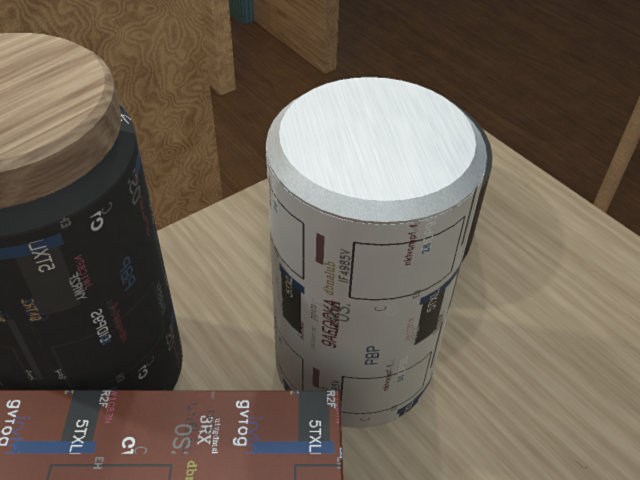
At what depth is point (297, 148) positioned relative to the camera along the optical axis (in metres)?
0.199

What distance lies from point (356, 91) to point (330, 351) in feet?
0.283

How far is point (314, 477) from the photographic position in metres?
0.206

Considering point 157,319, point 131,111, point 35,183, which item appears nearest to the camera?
point 35,183

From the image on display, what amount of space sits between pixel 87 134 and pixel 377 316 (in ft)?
0.330

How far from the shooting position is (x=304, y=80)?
1873mm

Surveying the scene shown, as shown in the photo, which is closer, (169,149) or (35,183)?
(35,183)

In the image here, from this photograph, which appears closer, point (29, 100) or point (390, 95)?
point (29, 100)

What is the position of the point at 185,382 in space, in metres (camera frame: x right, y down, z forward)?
(-0.056, 0.059, 0.285)

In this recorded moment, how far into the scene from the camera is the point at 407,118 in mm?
209

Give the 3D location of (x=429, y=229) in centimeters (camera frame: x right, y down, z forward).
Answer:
(3.0, -0.3, 19.1)

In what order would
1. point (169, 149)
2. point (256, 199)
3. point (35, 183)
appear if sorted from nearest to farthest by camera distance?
point (35, 183)
point (256, 199)
point (169, 149)

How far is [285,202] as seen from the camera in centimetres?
19.8

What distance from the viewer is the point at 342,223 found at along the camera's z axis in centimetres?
18.7

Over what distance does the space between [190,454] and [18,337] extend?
0.063 meters

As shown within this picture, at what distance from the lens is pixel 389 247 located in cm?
19.2

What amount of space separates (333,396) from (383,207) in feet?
0.239

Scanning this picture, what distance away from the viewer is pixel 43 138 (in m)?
0.172

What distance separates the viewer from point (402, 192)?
18.7 cm

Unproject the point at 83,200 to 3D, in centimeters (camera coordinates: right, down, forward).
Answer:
(-6.3, -1.1, 18.5)

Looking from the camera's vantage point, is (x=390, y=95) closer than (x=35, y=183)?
No

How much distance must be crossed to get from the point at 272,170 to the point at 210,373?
4.78 inches

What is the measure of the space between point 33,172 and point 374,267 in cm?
9.4
